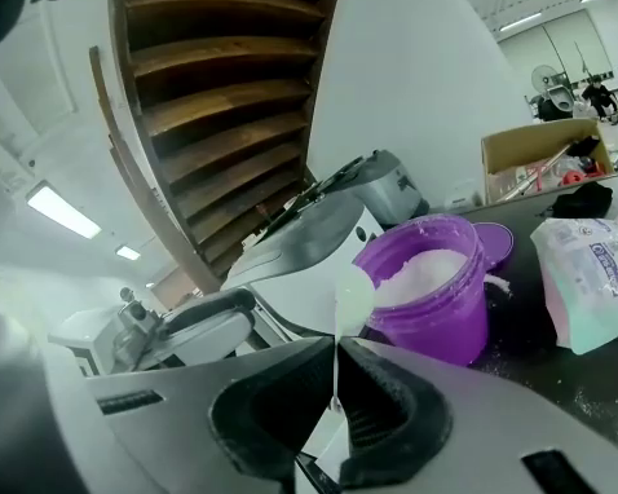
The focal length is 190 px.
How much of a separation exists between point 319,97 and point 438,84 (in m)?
0.894

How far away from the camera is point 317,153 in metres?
1.732

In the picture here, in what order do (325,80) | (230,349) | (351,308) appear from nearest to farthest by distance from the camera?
(351,308), (230,349), (325,80)

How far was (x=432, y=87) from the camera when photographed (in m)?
0.906

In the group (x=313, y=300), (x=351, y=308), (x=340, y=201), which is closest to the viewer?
(x=351, y=308)

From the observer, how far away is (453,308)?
147mm

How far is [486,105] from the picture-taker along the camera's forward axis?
0.786 m

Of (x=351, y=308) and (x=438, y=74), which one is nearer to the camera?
(x=351, y=308)

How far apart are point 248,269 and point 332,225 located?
31.1cm

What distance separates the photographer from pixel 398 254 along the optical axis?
28.8cm

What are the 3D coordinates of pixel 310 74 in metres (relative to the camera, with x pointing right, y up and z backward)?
(-0.025, 1.326, -1.225)

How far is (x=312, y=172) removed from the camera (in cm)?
192.4

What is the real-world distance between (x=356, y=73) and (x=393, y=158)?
0.706 meters

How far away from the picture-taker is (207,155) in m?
1.074

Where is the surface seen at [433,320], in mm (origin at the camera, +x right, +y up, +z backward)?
(116, -70, -156)

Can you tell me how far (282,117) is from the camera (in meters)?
1.400

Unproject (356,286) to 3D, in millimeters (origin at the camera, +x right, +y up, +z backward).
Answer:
(33, -28, -134)

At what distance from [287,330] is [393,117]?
148.7cm

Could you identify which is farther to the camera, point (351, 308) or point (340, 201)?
point (340, 201)

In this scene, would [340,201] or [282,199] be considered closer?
[340,201]

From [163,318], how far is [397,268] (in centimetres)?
32.2

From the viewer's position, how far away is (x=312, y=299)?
0.555m

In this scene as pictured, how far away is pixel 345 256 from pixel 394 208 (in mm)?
646
